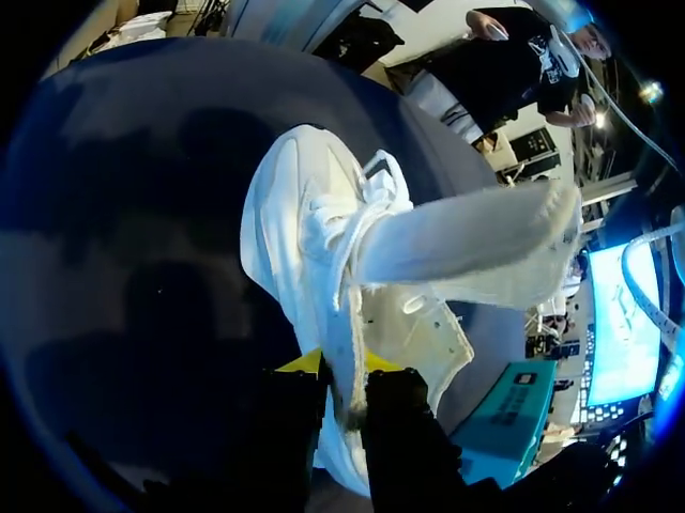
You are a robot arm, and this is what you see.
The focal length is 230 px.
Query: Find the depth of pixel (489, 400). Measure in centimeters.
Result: 31.2 cm
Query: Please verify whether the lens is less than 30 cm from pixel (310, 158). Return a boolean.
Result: True
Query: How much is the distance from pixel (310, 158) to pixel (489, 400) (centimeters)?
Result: 49.6 cm
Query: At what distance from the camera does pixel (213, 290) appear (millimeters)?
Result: 141 mm
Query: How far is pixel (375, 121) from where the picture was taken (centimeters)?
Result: 28.5 cm
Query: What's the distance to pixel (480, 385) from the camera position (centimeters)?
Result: 32.1 cm
